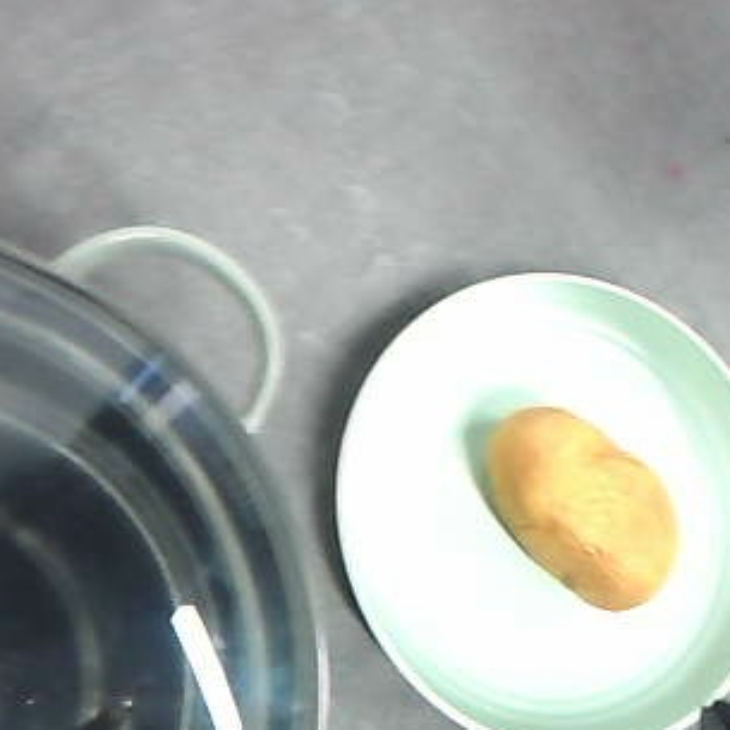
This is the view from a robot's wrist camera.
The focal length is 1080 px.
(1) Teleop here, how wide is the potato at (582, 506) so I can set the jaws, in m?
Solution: around 0.057 meters
